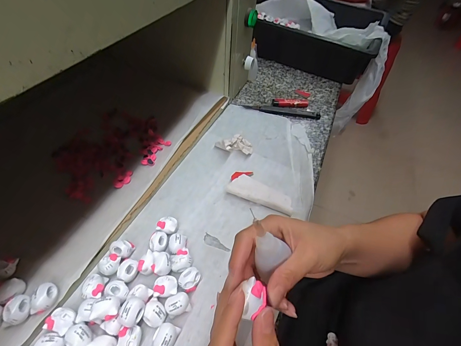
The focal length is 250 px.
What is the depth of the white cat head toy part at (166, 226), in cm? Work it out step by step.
Edge pixels: (156, 225), (178, 225)
True span ≈ 2.9 cm
Span in the image = 178 - 156 = 22 px
Distance from the camera = focal length * true span / span in the image = 250 * 2.9 / 22 = 33.0 cm
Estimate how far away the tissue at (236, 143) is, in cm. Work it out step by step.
Edge pixels: (215, 143), (252, 150)
True span ≈ 6.4 cm
Span in the image = sqrt((252 - 215)^2 + (150 - 143)^2) = 38 px
Distance from the camera = focal length * true span / span in the image = 250 * 6.4 / 38 = 42.1 cm
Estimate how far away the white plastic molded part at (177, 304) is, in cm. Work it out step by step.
Edge pixels: (165, 309), (189, 299)
True span ≈ 2.8 cm
Span in the image = sqrt((189 - 165)^2 + (309 - 299)^2) = 26 px
Distance from the camera = focal length * true span / span in the image = 250 * 2.8 / 26 = 26.9 cm
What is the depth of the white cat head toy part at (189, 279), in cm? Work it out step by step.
Edge pixels: (198, 270), (181, 288)
True span ≈ 2.9 cm
Span in the image = sqrt((198 - 181)^2 + (288 - 270)^2) = 25 px
Distance from the camera = focal length * true span / span in the image = 250 * 2.9 / 25 = 29.0 cm
